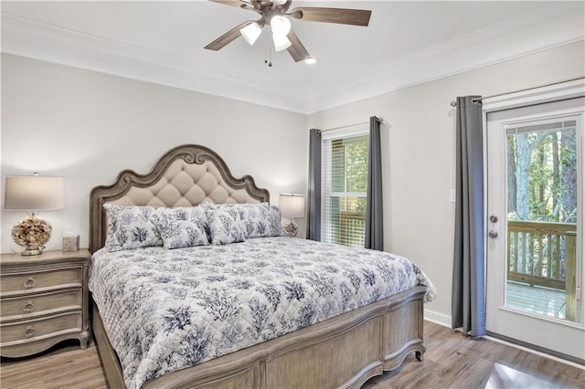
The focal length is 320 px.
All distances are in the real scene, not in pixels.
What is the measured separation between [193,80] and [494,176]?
130 inches

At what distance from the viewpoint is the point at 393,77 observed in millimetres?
3678

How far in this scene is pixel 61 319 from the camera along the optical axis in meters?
2.63

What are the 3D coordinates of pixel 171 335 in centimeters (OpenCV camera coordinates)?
(-50, 58, 133)

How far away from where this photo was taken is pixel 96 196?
124 inches

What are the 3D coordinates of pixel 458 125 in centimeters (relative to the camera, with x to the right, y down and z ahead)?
(156, -65, 305)

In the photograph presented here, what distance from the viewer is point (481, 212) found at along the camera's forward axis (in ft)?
9.64

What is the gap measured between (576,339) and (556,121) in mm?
1705

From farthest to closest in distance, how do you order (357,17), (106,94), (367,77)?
(367,77) → (106,94) → (357,17)

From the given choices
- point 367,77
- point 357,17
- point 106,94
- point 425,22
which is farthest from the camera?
point 367,77

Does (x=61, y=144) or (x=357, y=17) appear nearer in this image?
(x=357, y=17)

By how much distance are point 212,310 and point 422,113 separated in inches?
117

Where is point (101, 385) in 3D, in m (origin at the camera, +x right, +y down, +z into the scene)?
(-1.28, 1.28, 2.16)

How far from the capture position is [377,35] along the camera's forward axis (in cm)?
295

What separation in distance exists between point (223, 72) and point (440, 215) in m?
2.92

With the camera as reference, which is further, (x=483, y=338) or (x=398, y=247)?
(x=398, y=247)

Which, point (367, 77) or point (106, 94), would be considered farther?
point (367, 77)

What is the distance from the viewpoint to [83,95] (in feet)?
10.2

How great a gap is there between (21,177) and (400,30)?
3400 mm

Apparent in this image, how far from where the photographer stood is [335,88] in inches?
170

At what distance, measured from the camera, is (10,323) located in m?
2.42

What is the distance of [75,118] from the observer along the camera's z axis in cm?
306

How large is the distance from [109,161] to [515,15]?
3.87m
